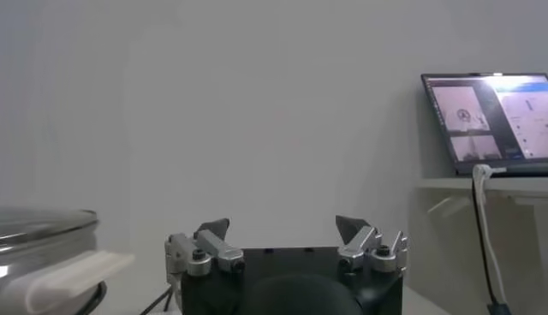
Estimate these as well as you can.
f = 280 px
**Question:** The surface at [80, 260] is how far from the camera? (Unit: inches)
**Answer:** About 9.1 inches.

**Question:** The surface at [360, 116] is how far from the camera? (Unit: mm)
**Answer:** About 649 millimetres.

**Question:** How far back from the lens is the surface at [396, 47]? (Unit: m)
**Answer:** About 0.667 metres.

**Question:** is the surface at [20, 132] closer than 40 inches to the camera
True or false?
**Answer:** True.

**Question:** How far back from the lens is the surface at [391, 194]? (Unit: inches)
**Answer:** About 25.7 inches.

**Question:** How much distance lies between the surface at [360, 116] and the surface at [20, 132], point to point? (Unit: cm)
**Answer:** About 70.4 centimetres.

